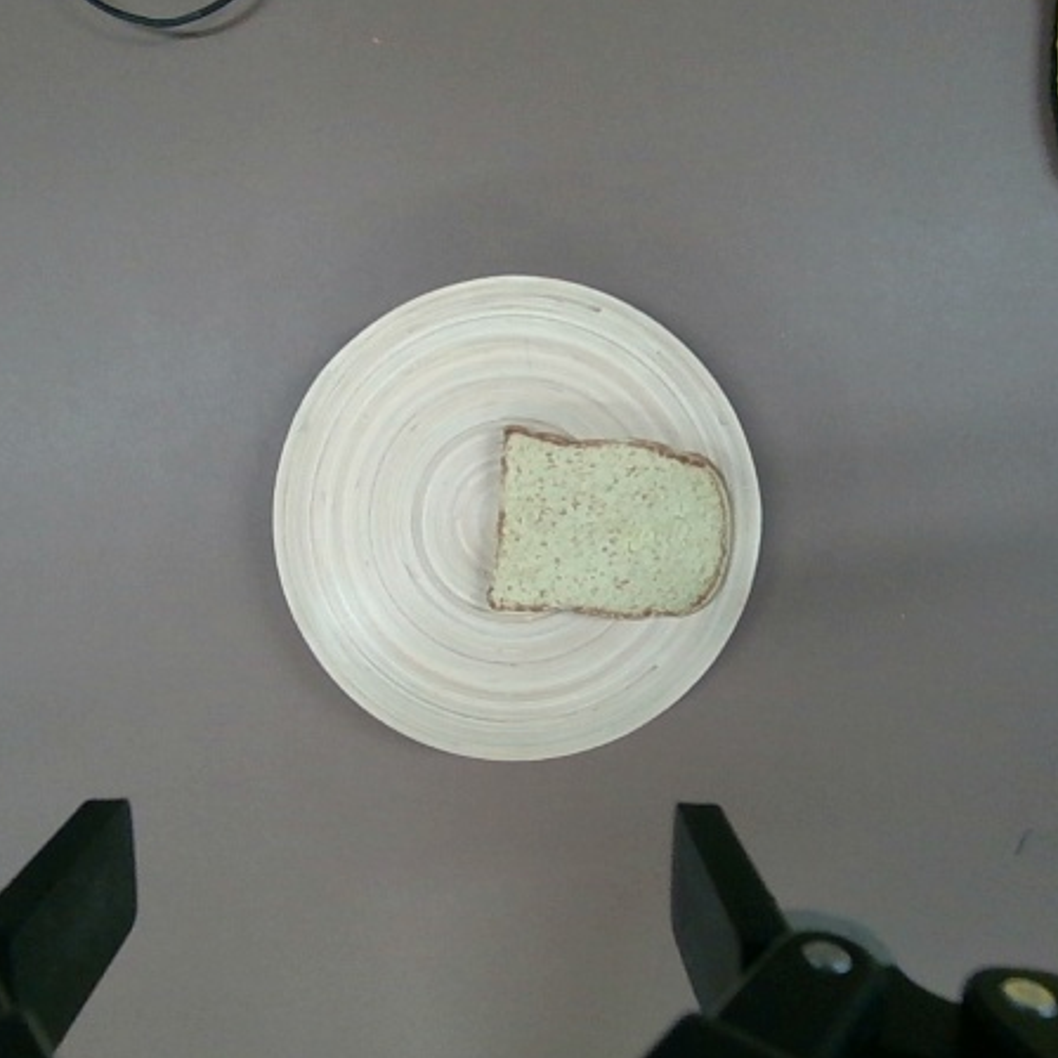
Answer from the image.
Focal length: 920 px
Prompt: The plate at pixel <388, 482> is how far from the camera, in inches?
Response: The depth is 23.4 in.

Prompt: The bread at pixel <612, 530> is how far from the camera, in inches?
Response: The depth is 22.5 in.

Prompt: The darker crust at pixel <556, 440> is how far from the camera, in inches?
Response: The depth is 22.6 in.

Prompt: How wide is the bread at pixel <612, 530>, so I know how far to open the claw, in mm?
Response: Best guess: 142 mm.

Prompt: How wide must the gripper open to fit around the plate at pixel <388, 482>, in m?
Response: It measures about 0.300 m.

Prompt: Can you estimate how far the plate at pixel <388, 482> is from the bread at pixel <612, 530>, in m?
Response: About 0.147 m, straight-line.

